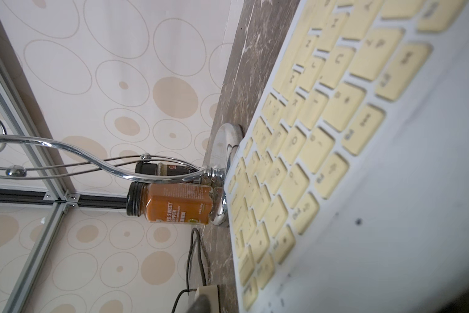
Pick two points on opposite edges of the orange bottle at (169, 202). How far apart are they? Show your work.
Physical size: about 4.8 cm
Edges: (168, 222), (170, 184)
Size in pixels = sqrt((170 - 168)^2 + (222 - 184)^2) = 38 px
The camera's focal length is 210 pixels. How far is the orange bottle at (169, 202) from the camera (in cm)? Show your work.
Distance = focal length * physical size / size in pixels = 210 * 4.8 / 38 = 26.5 cm
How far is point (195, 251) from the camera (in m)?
0.606
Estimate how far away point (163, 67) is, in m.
0.457
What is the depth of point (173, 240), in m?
0.775
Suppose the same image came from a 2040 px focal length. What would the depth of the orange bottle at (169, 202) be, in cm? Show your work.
Distance = focal length * physical size / size in pixels = 2040 * 4.8 / 38 = 257.7 cm
